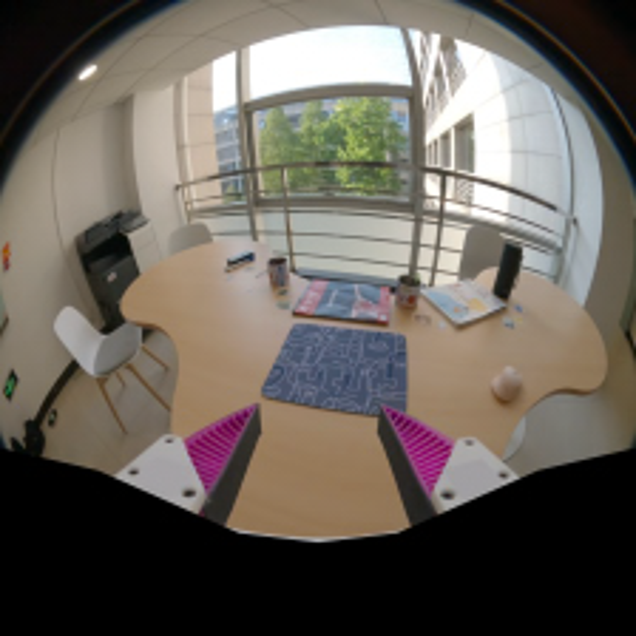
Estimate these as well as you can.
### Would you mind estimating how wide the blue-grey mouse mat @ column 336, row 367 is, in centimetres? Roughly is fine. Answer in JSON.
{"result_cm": 30}

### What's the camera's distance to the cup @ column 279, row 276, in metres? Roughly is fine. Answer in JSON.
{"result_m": 0.85}

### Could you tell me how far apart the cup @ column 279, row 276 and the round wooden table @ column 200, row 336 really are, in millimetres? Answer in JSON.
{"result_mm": 340}

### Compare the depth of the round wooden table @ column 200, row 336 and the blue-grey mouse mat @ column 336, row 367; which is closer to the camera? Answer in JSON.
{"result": "blue-grey mouse mat"}

